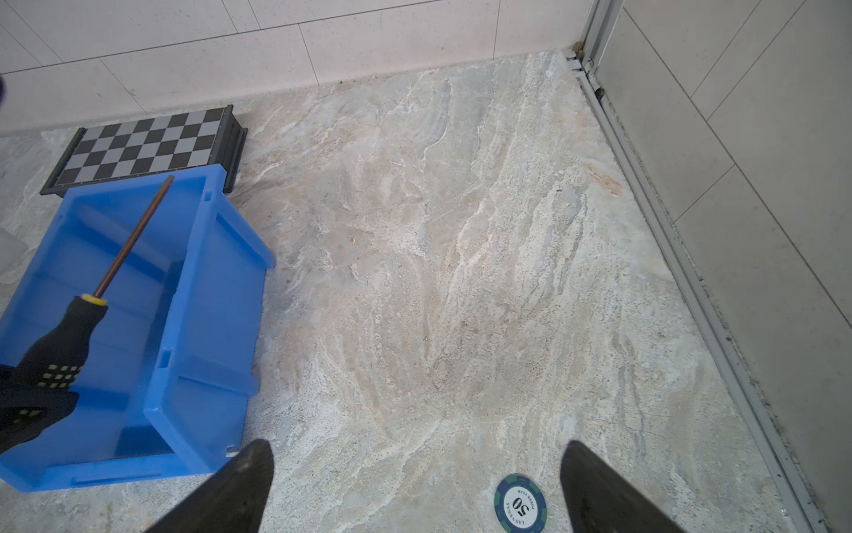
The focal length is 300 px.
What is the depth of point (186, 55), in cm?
45.6
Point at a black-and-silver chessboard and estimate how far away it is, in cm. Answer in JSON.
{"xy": [158, 145], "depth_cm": 43.0}
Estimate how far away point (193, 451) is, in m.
0.214
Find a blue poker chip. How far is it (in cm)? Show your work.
Location: (519, 498)
Opposite edges: (494, 503), (545, 503)
Size in the image = 545 - 494 = 51 px
Real size ≈ 4.0 cm
Distance = focal length × real size / size in the image = 300 × 4.0 / 51 = 23.5 cm
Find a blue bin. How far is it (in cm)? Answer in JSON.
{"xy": [167, 383], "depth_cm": 20.2}
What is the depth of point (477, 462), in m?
0.254
